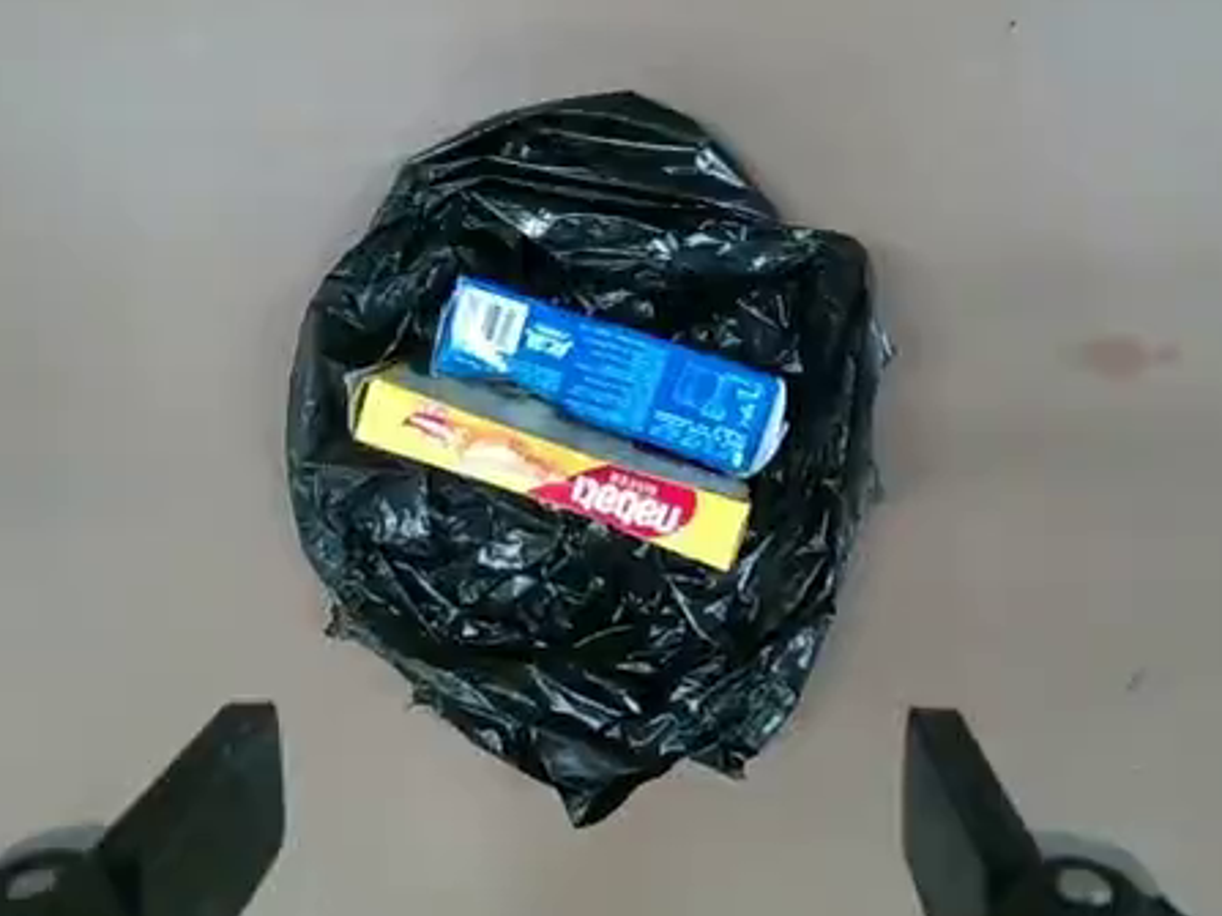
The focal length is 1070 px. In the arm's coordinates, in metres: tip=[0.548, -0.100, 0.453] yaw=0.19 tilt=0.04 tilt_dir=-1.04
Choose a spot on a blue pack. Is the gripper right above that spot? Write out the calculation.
Blue pack: at (709, 408)
Spot straight below the gripper: (640, 351)
Error right in the picture ≈ 0.035 m
Error up in the picture ≈ -0.030 m
Picture right, in the arm's axes = (cos(yaw), sin(yaw)) = (cos(0.19), sin(0.19)) = (0.982, 0.189)
Picture up, in the arm's axes = (-sin(yaw), cos(yaw)) = (-0.189, 0.982)
Move = error right × picture right + error up × picture up = 0.035 × (0.982, 0.189) + (-0.030) × (-0.189, 0.982) = (0.040, -0.023) m
New position = tip + move = (0.548, -0.100) + (0.040, -0.023) = (0.588, -0.123) m
Distance to move = √(0.040² + (-0.023)²) = 0.046 m
Lined up (within 0.02 m)? 0.046 ≥ 0.02, so no
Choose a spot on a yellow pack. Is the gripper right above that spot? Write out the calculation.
Yellow pack: at (441, 422)
Spot straight below the gripper: (640, 351)
Error right in the picture ≈ -0.097 m
Error up in the picture ≈ -0.029 m
Picture right, in the arm's axes = (cos(yaw), sin(yaw)) = (cos(0.19), sin(0.19)) = (0.982, 0.189)
Picture up, in the arm's axes = (-sin(yaw), cos(yaw)) = (-0.189, 0.982)
Move = error right × picture right + error up × picture up = -0.097 × (0.982, 0.189) + (-0.029) × (-0.189, 0.982) = (-0.090, -0.047) m
New position = tip + move = (0.548, -0.100) + (-0.090, -0.047) = (0.458, -0.147) m
Distance to move = √((-0.090)² + (-0.047)²) = 0.102 m
Lined up (within 0.02 m)? 0.102 ≥ 0.02, so no
